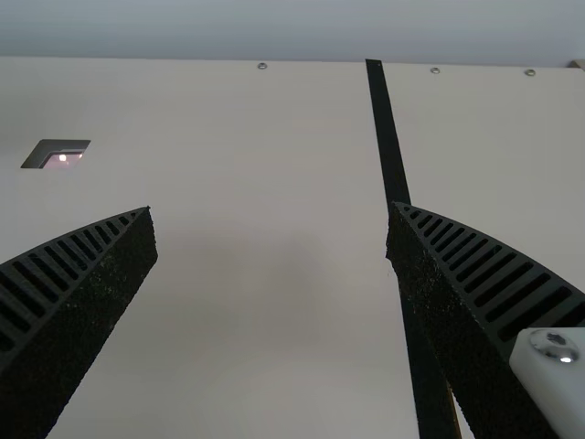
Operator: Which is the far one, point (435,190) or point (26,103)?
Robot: Point (26,103)
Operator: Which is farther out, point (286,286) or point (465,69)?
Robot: Point (465,69)
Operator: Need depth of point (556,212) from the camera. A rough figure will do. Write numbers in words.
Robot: Thirty-seven centimetres
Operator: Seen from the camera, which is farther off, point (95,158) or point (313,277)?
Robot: Point (95,158)
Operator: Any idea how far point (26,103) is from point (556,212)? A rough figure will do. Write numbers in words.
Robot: Sixty-six centimetres
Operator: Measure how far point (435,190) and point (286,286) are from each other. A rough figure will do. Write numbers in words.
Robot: Twenty centimetres
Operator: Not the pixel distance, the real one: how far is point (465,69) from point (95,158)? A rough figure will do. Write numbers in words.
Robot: Fifty-three centimetres
